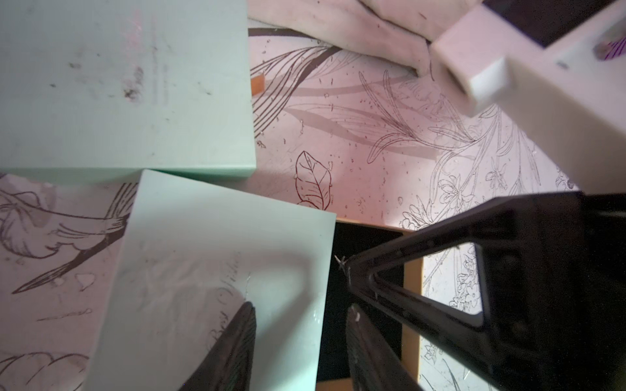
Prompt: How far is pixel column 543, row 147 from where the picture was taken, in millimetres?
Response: About 92 mm

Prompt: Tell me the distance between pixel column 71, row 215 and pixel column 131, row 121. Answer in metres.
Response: About 0.058 m

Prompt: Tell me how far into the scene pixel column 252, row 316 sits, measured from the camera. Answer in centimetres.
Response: About 8.9 cm

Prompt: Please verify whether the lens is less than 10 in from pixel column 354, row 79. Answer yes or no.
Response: Yes

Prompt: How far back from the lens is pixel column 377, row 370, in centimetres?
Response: About 6.1 cm

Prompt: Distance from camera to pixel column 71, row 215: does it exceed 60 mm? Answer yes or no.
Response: Yes

